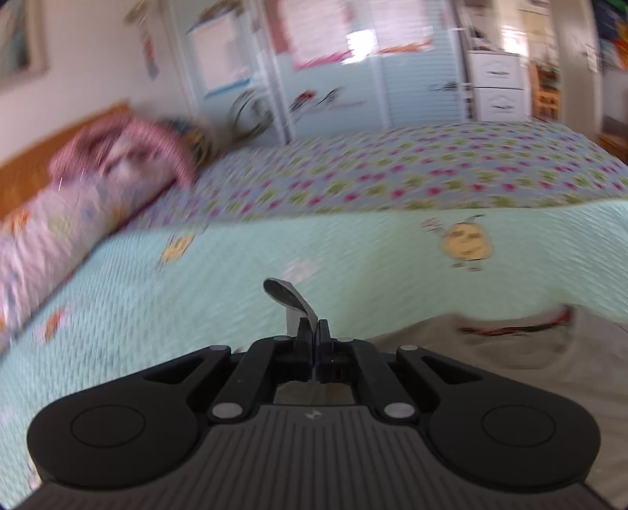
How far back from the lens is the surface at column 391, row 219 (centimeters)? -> 50.1 centimeters
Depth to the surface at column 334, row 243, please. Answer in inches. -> 19.1 inches
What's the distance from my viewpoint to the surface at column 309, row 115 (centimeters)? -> 190.3 centimeters
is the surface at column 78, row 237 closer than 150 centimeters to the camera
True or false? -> true
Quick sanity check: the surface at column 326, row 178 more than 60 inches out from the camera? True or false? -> false
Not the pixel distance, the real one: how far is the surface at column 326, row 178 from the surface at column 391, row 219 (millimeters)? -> 299 millimeters
